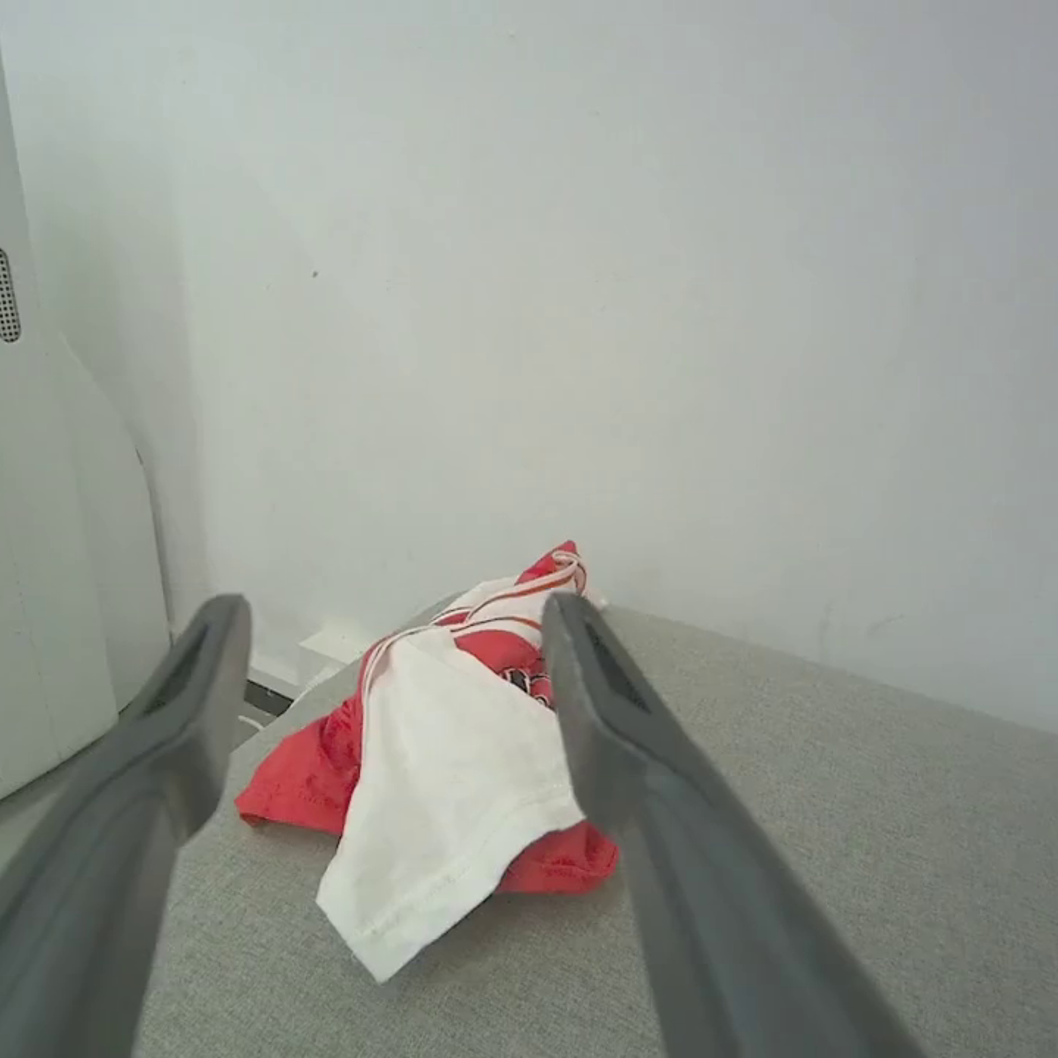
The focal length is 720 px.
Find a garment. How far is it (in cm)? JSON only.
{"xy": [423, 773], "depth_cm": 28.7}
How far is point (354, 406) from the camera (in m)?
0.759
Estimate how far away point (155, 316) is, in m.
0.880
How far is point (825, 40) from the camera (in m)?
0.447
